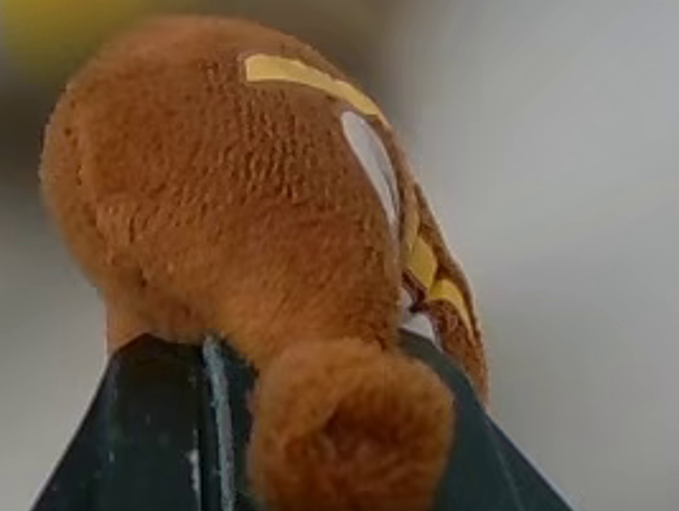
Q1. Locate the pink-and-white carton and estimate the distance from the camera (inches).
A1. I can't find the pink-and-white carton in this picture.

